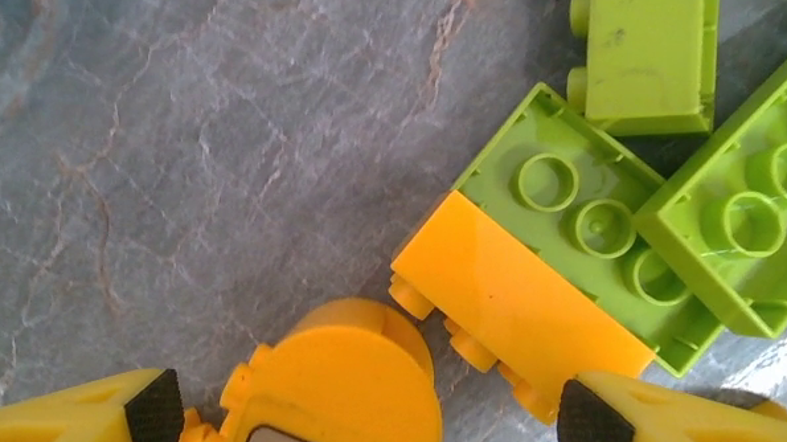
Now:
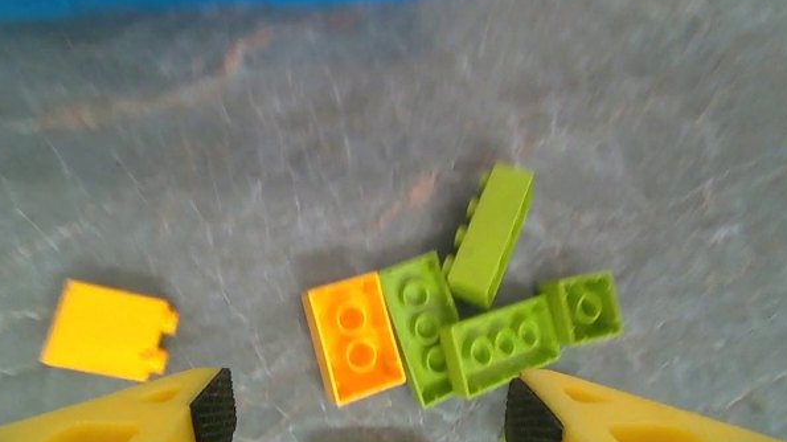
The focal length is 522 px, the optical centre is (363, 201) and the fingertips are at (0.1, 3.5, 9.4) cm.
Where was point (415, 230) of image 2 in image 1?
[507, 39]
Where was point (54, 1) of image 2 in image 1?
out of view
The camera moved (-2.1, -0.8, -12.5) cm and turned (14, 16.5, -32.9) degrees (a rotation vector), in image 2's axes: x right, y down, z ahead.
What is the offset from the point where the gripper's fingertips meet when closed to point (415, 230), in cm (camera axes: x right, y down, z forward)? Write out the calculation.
Same point in image 1: (507, 39)
Lens distortion: small
Without the rotation = (507, 39) rotated by (-14, -16.5, 32.9) degrees = (383, 225)
Disparity in x = 383 - 415 = -32 px
Pixels from centre = 383 - 363 = 20 px
Depth = (focal length * move right - pixels from centre * move ahead) / disparity = (522 * (-2.1) - 20 * (-12.5)) / (-32) = (-1096.2 - (-250)) / (-32) = -846.2 / (-32) = 26.4 cm
Right of the camera = (x - centre x) * depth / focal length = (415 - 363) * 26.4 / 522 = 2.6 cm
Down from the camera = (y - centre y) * depth / focal length = (230 - 201) * 26.4 / 522 = 1.5 cm
Offset = (right, down, depth) - fingertips = (2.6, 1.5, 26.4) - (0.1, 3.5, 9.4) = (2.5, -2.0, 17.0) cm
Would closing now pinch that exact spot? no
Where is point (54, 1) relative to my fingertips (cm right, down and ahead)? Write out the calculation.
Same point in image 1: out of view, so can't triangulate
Depth: about 20.2 cm
Right of the camera: about -12.1 cm
Down from the camera: about -7.8 cm
Offset = (right, down, depth) - fingertips = (-12.1, -7.8, 20.2) - (0.1, 3.5, 9.4) = (-12.2, -11.3, 10.8) cm
Would closing now pinch that exact spot? no
